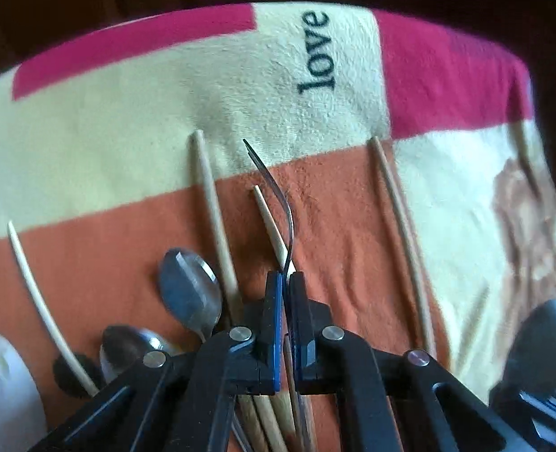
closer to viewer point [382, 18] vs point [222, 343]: point [222, 343]
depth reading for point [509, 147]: 19.7 centimeters
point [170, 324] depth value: 12.6 centimeters
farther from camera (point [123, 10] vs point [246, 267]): point [123, 10]
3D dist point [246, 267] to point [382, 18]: 19.0 centimeters
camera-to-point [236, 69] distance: 13.6 centimeters
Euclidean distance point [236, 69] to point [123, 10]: 47.9 centimeters
